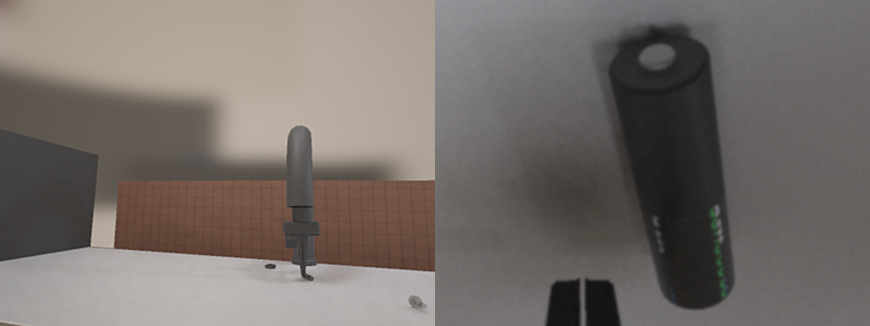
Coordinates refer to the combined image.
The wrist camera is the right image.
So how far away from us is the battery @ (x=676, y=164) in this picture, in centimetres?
9.8 centimetres
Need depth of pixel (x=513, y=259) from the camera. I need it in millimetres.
129 millimetres
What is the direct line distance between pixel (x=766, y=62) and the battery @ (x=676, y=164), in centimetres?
2.2 centimetres
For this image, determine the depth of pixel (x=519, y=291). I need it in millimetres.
136 millimetres
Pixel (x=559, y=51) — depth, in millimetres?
99 millimetres
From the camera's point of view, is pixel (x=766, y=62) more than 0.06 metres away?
Yep
